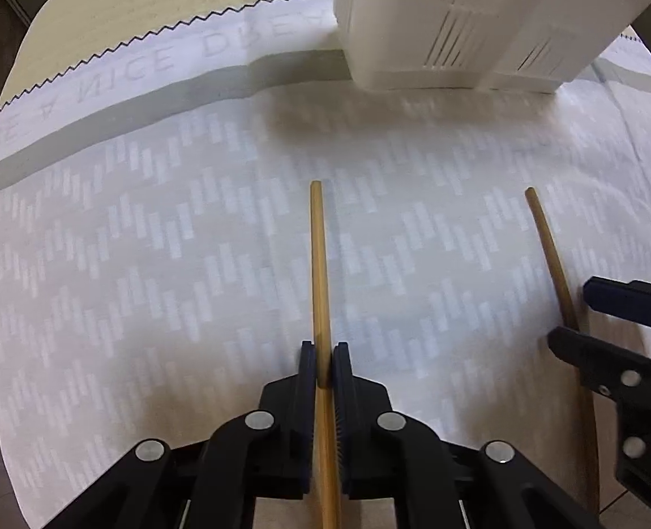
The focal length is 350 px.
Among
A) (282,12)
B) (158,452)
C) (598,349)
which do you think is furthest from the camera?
(282,12)

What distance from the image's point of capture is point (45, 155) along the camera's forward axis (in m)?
0.139

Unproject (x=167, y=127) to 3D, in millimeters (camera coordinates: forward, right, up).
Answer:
(143, -74, 65)

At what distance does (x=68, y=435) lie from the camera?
116 mm

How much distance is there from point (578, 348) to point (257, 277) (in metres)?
0.135

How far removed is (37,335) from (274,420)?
0.442 feet

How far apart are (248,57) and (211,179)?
0.071 m

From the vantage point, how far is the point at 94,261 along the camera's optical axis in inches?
5.15

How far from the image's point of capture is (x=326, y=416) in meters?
0.122

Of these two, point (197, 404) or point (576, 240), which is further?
point (576, 240)

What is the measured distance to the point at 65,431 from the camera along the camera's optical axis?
0.380 ft

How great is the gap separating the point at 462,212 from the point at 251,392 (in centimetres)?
11.5

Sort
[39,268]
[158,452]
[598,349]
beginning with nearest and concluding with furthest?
[158,452]
[598,349]
[39,268]

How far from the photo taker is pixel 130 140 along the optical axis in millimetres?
142

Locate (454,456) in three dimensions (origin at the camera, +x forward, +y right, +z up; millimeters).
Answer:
(71, 31, -46)

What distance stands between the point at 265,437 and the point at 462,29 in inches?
6.06

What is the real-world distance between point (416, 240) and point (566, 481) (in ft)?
0.499

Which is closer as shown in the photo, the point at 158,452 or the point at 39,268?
the point at 158,452

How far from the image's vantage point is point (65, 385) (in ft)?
0.394

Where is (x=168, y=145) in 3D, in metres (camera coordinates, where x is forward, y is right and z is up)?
(0.142, -0.072, 0.055)

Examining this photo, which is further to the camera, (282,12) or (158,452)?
(282,12)

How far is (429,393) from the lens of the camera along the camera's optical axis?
12.8cm

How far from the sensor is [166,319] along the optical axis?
0.129 metres
